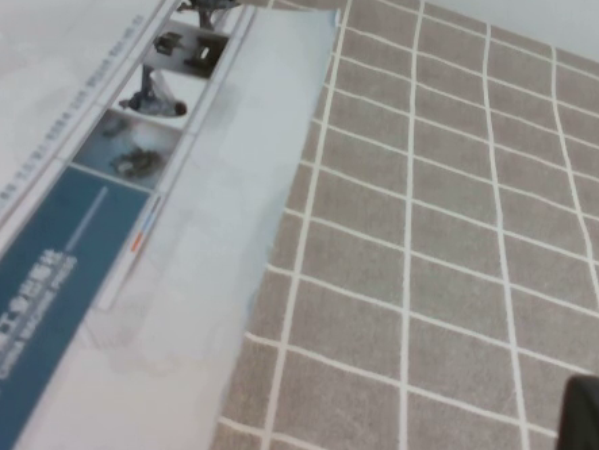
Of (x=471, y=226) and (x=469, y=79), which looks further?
(x=469, y=79)

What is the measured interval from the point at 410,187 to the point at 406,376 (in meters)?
0.12

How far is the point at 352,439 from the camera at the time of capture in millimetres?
294

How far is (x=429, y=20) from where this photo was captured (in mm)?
562

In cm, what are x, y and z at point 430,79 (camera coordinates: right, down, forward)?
(8.1, -9.1, 50.8)

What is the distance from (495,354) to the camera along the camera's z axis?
1.148 ft

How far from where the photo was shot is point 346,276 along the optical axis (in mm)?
355

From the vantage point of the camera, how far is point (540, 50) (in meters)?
0.58

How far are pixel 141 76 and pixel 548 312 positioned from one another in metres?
0.23

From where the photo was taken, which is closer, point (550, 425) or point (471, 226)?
point (550, 425)

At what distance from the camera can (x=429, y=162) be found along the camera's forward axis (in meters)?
0.44

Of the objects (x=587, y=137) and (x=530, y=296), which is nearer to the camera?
(x=530, y=296)

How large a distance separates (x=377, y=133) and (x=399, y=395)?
0.572ft

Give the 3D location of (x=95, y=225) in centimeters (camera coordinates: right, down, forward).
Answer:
(-5.1, 0.0, 20.4)

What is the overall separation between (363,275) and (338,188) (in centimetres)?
5.7

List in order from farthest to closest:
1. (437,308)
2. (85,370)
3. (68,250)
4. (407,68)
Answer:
(407,68) → (437,308) → (68,250) → (85,370)

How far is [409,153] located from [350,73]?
7.2 centimetres

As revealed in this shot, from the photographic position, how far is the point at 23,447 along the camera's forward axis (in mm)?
159

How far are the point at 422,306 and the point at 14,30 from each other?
20.1 cm

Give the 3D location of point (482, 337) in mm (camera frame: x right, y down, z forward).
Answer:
(79, 48, 355)

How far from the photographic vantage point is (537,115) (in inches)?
20.36

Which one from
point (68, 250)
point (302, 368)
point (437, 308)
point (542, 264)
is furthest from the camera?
point (542, 264)

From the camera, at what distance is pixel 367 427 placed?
300 mm
